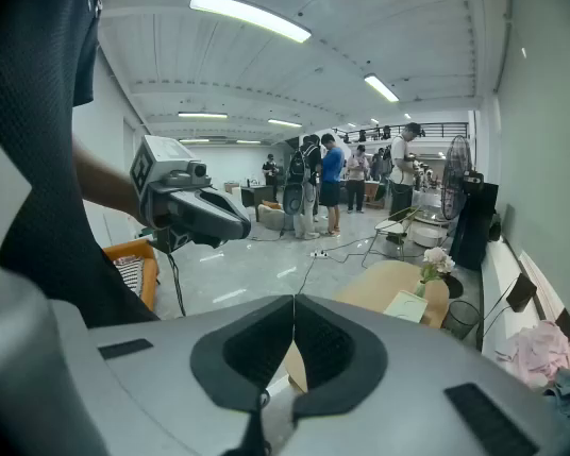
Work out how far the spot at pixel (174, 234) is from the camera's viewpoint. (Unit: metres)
0.21
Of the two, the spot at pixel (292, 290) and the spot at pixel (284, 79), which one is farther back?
spot at pixel (284, 79)
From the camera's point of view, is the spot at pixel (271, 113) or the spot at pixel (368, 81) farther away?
spot at pixel (271, 113)
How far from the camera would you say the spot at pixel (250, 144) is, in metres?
5.40
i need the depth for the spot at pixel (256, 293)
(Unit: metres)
1.47
